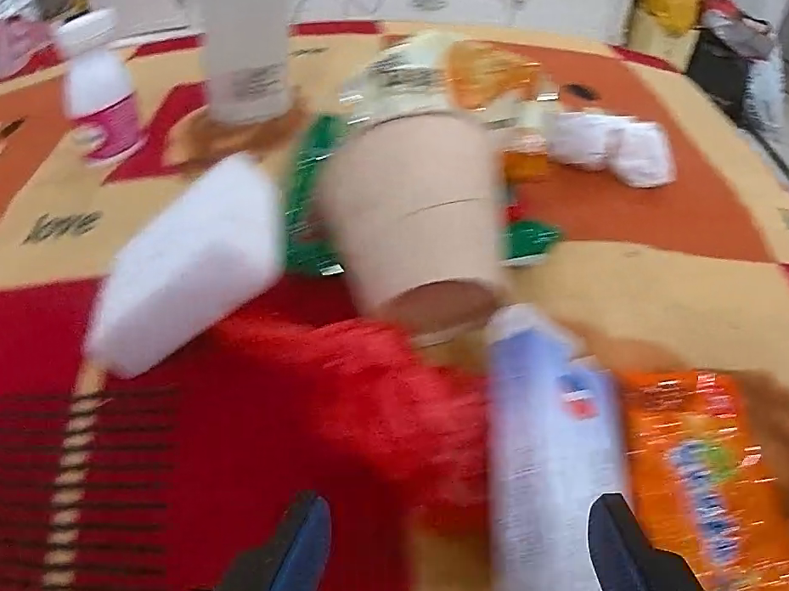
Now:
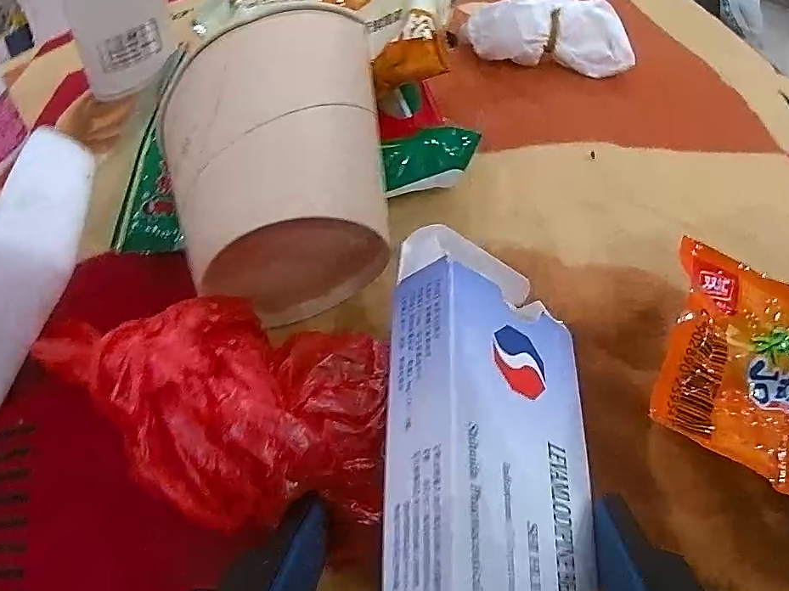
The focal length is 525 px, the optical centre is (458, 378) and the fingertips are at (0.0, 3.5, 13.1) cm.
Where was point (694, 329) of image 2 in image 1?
[693, 399]
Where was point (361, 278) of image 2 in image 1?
[473, 323]
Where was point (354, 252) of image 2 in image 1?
[476, 306]
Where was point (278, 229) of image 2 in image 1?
[440, 286]
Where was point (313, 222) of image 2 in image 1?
[463, 284]
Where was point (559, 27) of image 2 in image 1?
[616, 144]
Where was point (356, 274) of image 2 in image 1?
[472, 320]
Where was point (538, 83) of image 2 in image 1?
[595, 187]
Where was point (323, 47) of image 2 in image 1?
[467, 153]
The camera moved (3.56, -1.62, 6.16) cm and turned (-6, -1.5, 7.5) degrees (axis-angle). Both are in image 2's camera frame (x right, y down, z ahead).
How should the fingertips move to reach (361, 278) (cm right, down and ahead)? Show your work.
Match in image 1: (473, 323)
Lens distortion: small
Corrected for the turn = (473, 323) rotated by (6, 1.5, -7.5) degrees = (476, 264)
Shift in x = 476 - 361 = 115 px
Pixels from centre = 476 - 458 = 18 px
Depth = (focal length * move right - pixels from centre * move ahead) / shift = (525 * 3.56 - 18 * 6.16) / 115 = (1869 - 110.88) / 115 = 1758.12 / 115 = 15.3 cm
Right of the camera = (x - centre x) * depth / focal length = (361 - 458) * 15.3 / 525 = -2.8 cm
Down from the camera = (y - centre y) * depth / focal length = (278 - 378) * 15.3 / 525 = -2.9 cm
Offset = (right, down, depth) - fingertips = (-2.8, -2.9, 15.3) - (0.0, 3.5, 13.1) = (-2.8, -6.4, 2.2) cm
Between the fingers? no
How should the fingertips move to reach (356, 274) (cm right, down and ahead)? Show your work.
Match in image 1: (472, 320)
Lens distortion: small
Corrected for the turn = (472, 320) rotated by (6, 1.5, -7.5) degrees = (475, 261)
Shift in x = 475 - 356 = 119 px
Pixels from centre = 475 - 458 = 17 px
Depth = (focal length * move right - pixels from centre * move ahead) / shift = (525 * 3.56 - 17 * 6.16) / 119 = (1869 - 104.72) / 119 = 1764.28 / 119 = 14.8 cm
Right of the camera = (x - centre x) * depth / focal length = (356 - 458) * 14.8 / 525 = -2.9 cm
Down from the camera = (y - centre y) * depth / focal length = (274 - 378) * 14.8 / 525 = -2.9 cm
Offset = (right, down, depth) - fingertips = (-2.9, -2.9, 14.8) - (0.0, 3.5, 13.1) = (-2.9, -6.4, 1.7) cm
Between the fingers? no
